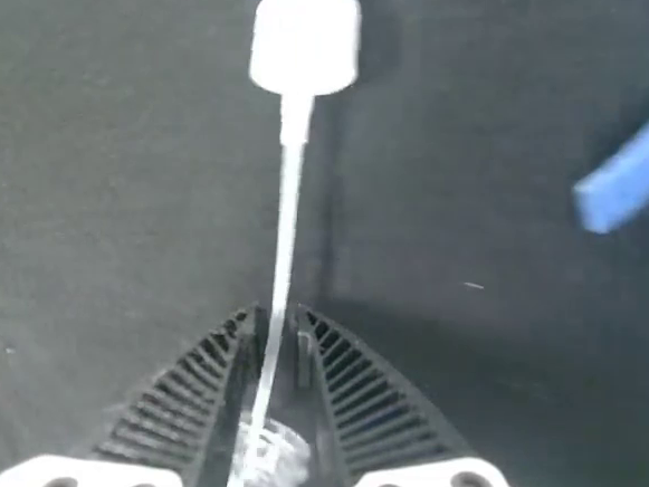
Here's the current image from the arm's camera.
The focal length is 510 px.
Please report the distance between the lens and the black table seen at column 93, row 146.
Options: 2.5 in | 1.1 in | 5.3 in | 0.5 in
5.3 in
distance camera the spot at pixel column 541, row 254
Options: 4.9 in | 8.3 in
4.9 in
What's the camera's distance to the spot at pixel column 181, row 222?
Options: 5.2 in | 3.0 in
5.2 in
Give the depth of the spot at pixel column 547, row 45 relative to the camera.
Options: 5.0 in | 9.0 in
5.0 in
